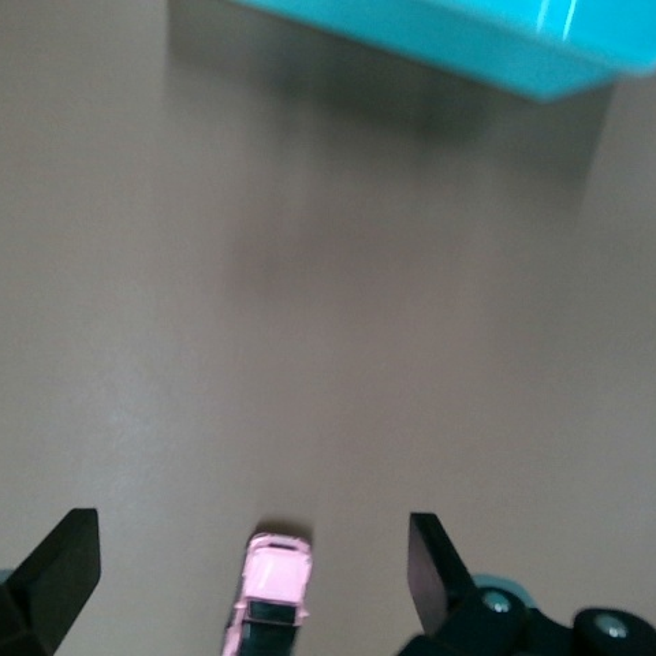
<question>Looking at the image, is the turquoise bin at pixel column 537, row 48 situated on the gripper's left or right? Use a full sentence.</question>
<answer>Relative to my fingers, the turquoise bin is on my right.</answer>
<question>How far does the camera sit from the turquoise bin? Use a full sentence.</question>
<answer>The distance between the lens and the turquoise bin is 0.328 metres.</answer>
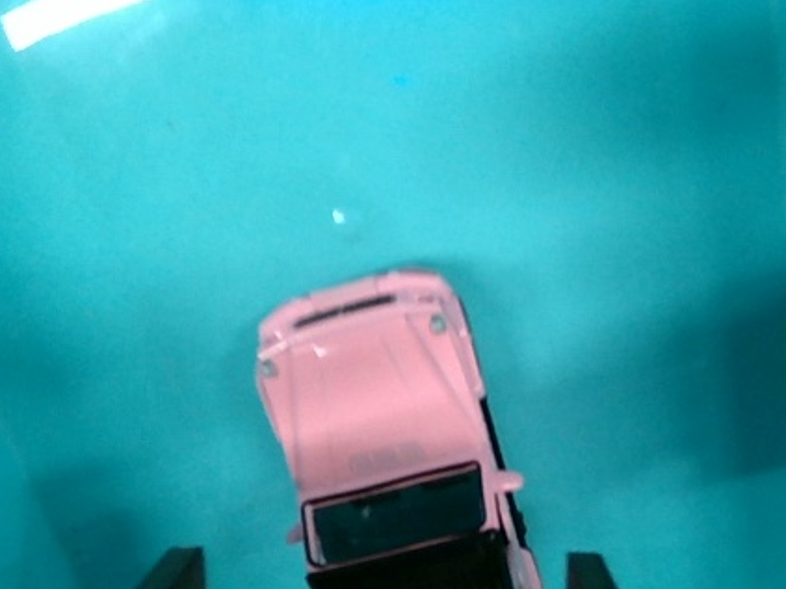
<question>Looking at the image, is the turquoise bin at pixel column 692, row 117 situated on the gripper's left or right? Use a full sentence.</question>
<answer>Relative to my fingers, the turquoise bin is on my right.</answer>
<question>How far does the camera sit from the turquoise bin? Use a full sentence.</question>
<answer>The distance between the lens and the turquoise bin is 0.179 metres.</answer>
